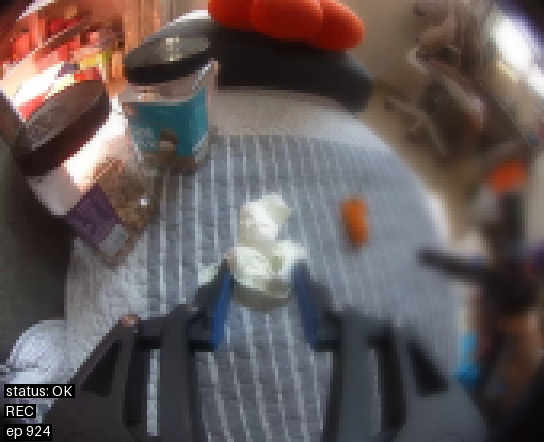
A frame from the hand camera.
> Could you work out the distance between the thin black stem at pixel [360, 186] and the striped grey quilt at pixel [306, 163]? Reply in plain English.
It's about 9.8 cm.
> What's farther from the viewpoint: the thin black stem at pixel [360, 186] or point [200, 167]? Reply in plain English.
The thin black stem at pixel [360, 186] is the more distant one.
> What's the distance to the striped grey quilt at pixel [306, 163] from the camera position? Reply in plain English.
The camera is 30.2 cm from the striped grey quilt at pixel [306, 163].
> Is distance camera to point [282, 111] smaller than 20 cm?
Nope
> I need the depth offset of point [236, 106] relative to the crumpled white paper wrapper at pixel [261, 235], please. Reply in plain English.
The gap is 20.5 cm.
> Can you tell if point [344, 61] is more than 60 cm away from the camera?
Nope
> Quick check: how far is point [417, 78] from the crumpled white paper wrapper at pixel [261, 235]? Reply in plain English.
roughly 191.2 cm
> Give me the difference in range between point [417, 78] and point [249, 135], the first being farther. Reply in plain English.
by 75.7 cm
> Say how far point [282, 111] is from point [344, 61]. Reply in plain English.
I'd say 21.4 cm.
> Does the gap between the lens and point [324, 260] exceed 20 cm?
Yep
